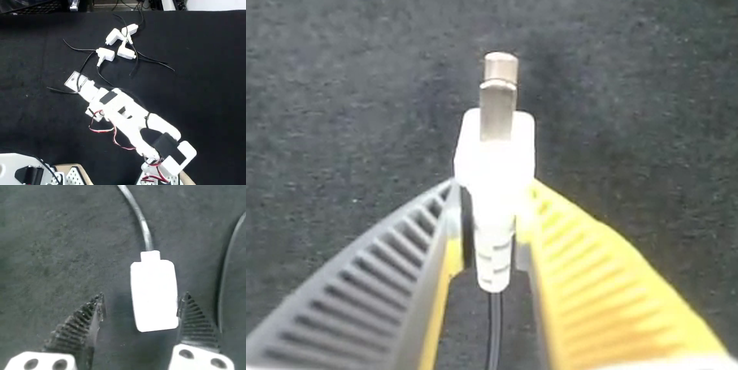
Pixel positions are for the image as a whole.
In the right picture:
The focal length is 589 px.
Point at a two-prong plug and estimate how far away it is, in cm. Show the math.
Position in the image: (493, 156)
Opposite edges: (454, 164), (531, 179)
Size in pixels = sqrt((531 - 454)**2 + (179 - 164)**2) = 78 px
Physical size ~ 1.6 cm
Distance from the camera = focal length * physical size / size in pixels = 589 * 1.6 / 78 = 12.1 cm
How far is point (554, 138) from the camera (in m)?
0.152
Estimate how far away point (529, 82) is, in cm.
14.5
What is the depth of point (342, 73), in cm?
14.4
